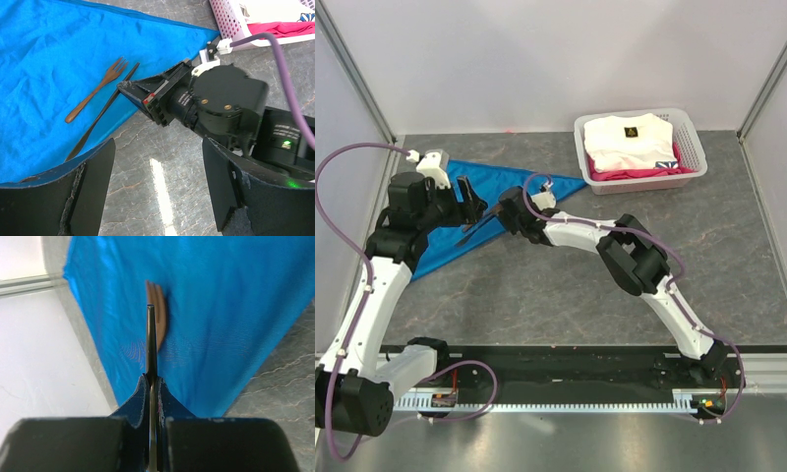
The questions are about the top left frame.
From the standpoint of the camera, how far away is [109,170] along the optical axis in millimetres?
137

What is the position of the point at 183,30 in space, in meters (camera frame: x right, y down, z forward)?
(0.055, -0.204, 0.445)

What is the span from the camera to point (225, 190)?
0.322ft

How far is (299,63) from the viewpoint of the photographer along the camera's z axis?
0.573 meters

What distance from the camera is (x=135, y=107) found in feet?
1.241

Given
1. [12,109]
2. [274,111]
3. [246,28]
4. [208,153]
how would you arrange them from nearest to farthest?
[208,153], [274,111], [12,109], [246,28]

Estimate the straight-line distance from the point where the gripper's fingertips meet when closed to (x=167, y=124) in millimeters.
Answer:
176

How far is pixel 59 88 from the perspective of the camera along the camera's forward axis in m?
0.344

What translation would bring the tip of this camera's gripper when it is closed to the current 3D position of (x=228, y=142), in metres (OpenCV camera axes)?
(0.082, 0.009, 0.079)

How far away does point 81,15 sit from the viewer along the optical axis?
14.81 inches

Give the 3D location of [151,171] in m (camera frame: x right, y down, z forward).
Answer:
(-0.017, 0.103, 0.374)

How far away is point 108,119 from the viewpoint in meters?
0.361

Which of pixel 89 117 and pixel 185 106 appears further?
pixel 89 117

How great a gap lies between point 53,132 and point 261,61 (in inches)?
20.84

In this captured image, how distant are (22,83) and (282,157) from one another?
1.305 feet

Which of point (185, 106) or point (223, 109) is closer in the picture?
point (223, 109)

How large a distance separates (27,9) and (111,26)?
5.81 inches

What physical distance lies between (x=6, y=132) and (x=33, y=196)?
1.072ft

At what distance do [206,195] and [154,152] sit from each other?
145mm

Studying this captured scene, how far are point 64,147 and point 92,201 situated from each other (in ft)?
0.854

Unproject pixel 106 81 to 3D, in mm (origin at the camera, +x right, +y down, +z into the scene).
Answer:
(-104, -72, 370)

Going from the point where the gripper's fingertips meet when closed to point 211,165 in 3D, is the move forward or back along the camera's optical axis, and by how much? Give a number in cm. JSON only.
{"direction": "back", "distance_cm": 2.4}

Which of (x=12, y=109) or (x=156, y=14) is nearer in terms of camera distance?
(x=12, y=109)

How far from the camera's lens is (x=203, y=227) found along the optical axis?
1.279 ft

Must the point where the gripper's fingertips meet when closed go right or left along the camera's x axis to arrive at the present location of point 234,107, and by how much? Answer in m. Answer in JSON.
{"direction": "right", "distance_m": 0.067}

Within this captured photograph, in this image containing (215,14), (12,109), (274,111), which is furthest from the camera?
(215,14)

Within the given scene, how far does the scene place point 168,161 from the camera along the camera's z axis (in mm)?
389
